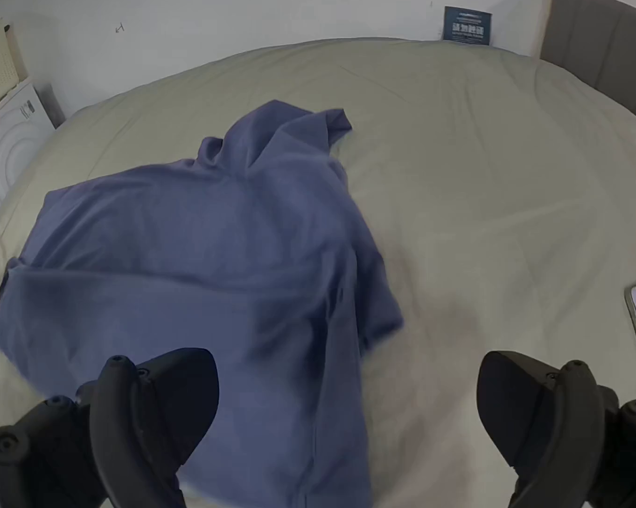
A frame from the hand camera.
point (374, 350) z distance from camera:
6.6 inches
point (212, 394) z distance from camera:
3.5 inches
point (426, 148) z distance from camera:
10.3 inches
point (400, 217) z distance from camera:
8.6 inches
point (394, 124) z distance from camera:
11.6 inches
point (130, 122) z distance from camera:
18.5 inches
